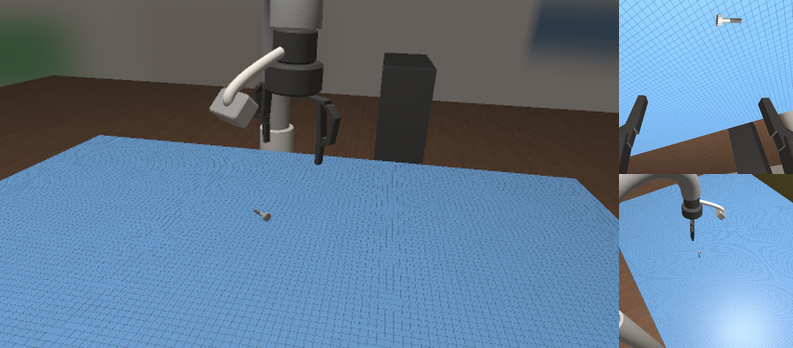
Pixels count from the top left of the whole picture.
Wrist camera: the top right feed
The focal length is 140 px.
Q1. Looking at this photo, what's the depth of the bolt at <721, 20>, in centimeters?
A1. About 18 centimeters.

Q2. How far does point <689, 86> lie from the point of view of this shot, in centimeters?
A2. About 29 centimeters.

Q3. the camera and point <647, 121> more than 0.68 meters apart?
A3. No.

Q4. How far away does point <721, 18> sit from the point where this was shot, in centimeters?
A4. About 18 centimeters.

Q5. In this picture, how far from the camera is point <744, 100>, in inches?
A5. About 13 inches.

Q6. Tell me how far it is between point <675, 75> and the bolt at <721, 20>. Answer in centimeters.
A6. About 12 centimeters.

